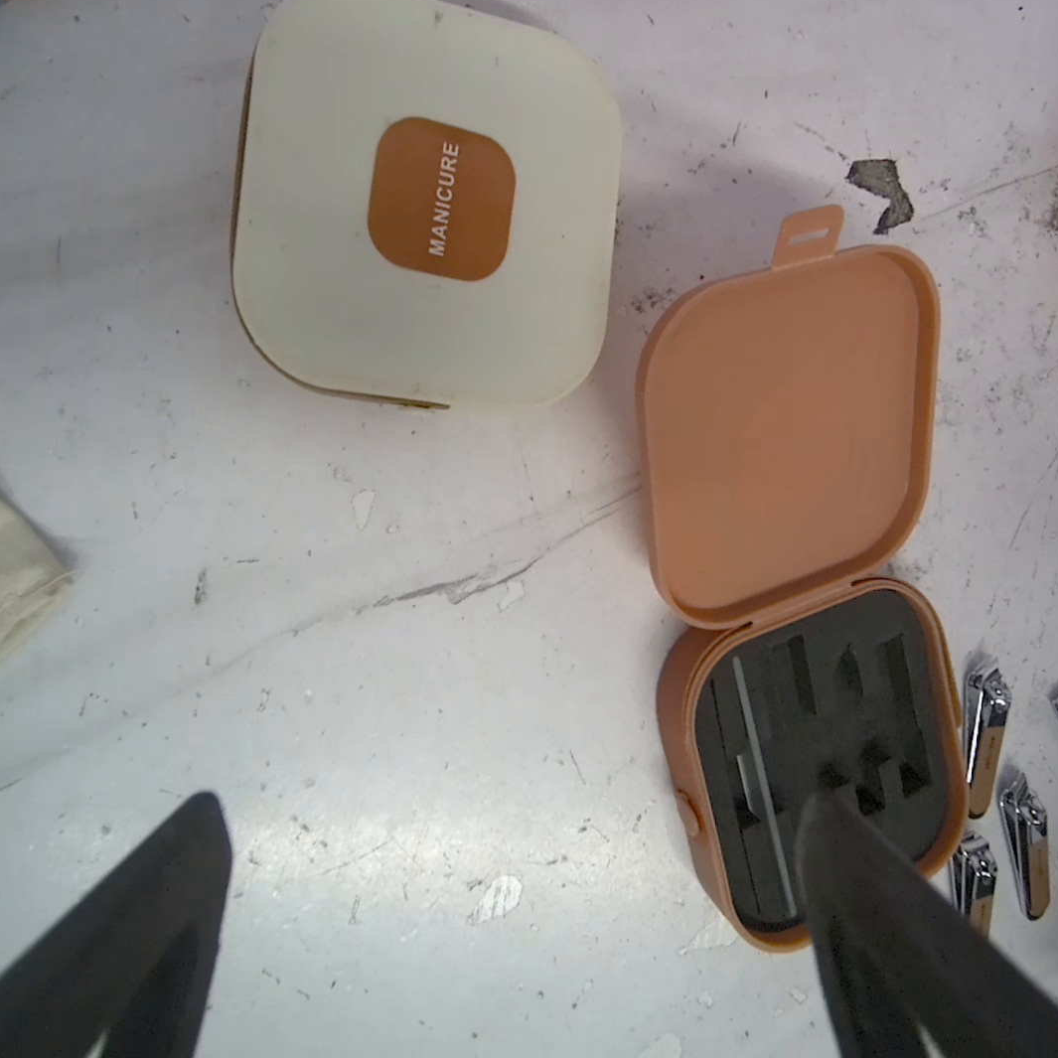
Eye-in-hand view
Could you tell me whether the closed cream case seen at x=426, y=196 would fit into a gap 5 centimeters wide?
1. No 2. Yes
1. No
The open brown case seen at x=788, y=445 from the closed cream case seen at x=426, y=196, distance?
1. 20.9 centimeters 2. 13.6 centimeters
2. 13.6 centimeters
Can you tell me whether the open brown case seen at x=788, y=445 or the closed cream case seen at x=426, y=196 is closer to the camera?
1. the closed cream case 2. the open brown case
1. the closed cream case
